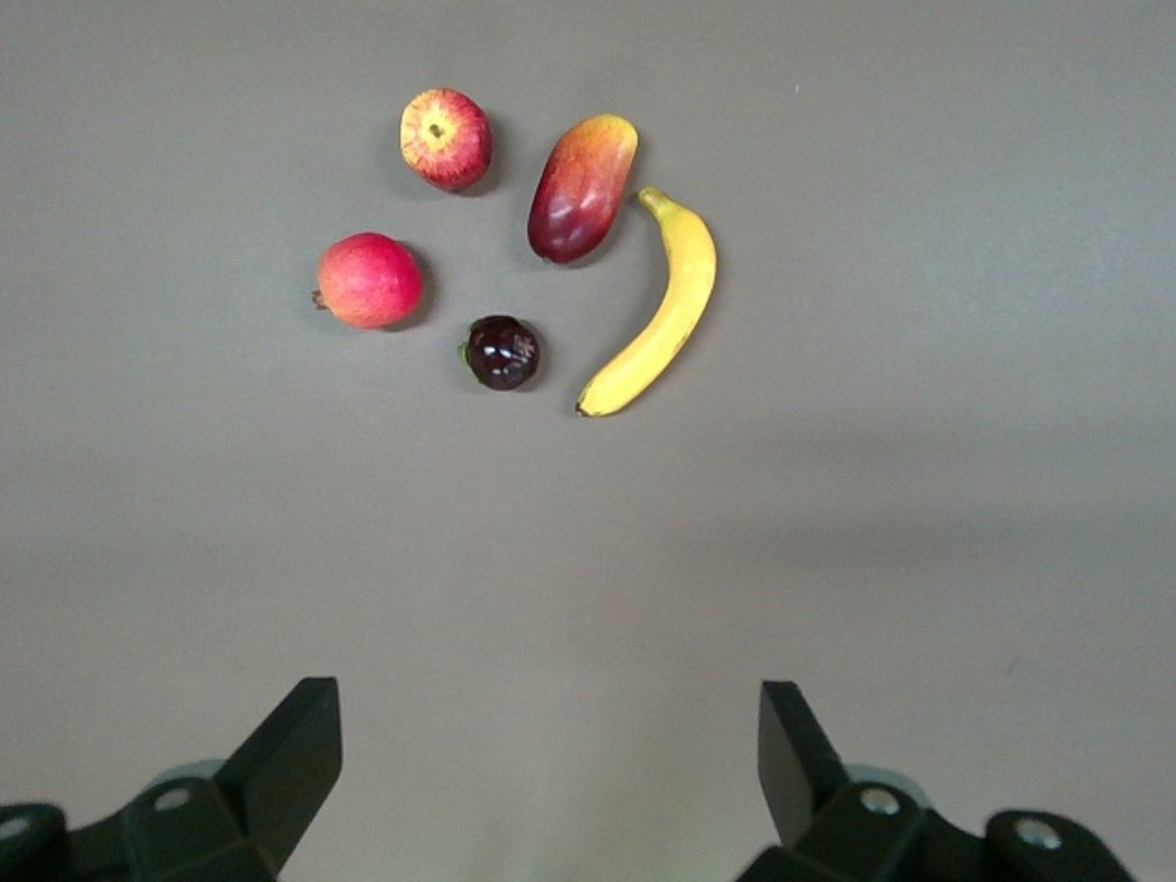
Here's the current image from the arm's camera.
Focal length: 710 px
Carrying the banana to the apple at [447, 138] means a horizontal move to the left in the frame.
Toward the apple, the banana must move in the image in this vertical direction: up.
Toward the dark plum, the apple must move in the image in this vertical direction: down.
